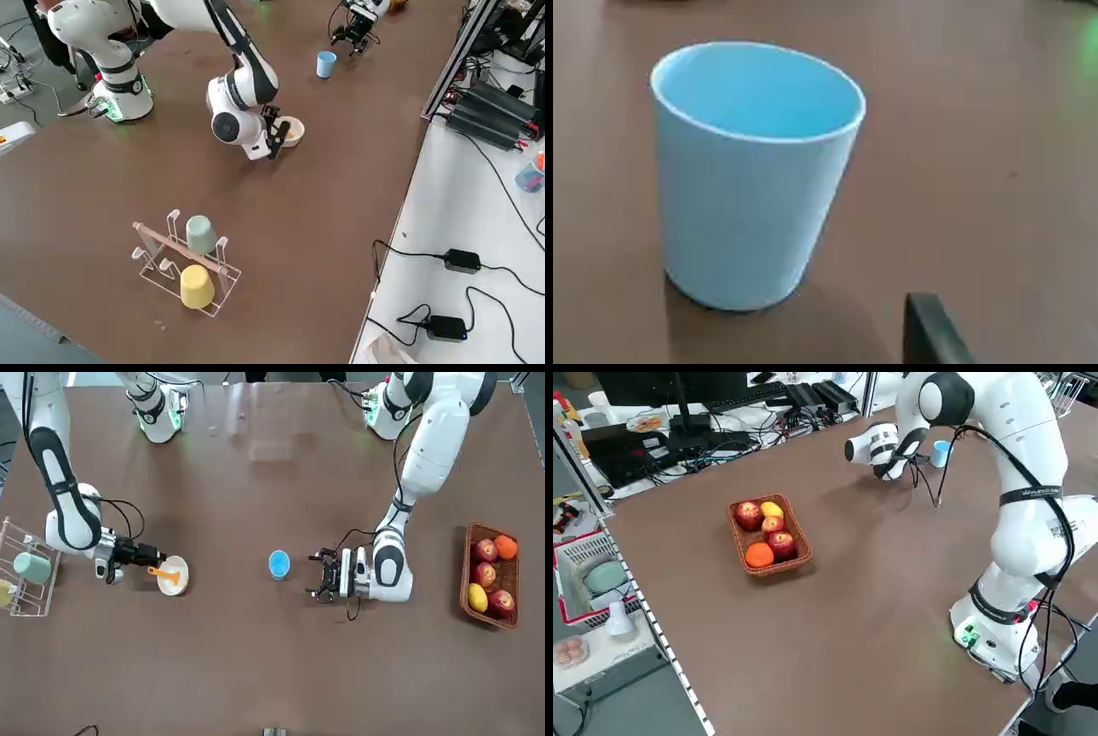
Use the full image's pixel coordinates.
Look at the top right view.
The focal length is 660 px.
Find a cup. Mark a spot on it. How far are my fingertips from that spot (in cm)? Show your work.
Where the fingertips would meet: at (715, 302), depth ≈ 15.6 cm
Cup: at (751, 175), depth ≈ 20.7 cm
Forward = object depth − fingertip depth = 20.7 − 15.6 = 5.1 cm
Right of the fingertips ≈ 0.9 cm
Down from the fingertips ≈ -2.4 cm
Distance = √(forward² + right² + down²) = √(5.1² + 0.9² + (-2.4)²) = 5.7 cm
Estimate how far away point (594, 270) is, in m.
0.261
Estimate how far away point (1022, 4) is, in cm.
74.8
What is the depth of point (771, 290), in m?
0.245
